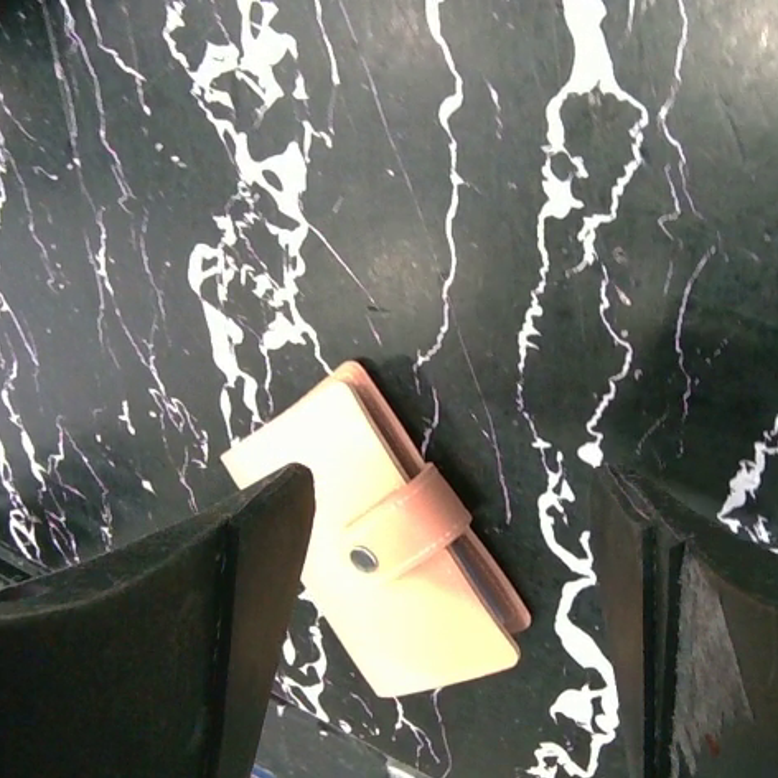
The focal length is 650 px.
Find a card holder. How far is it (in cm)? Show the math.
Pixel: (416, 600)
Edge pixels: (290, 407), (470, 677)
Size in the image = √((470 - 290)² + (677 - 407)²) = 324 px
Actual size ≈ 10.4 cm
Distance from the camera = focal length × actual size / size in the image = 650 × 10.4 / 324 = 20.9 cm
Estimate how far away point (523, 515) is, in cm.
19.9
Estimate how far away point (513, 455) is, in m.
0.193
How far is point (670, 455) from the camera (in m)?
0.169
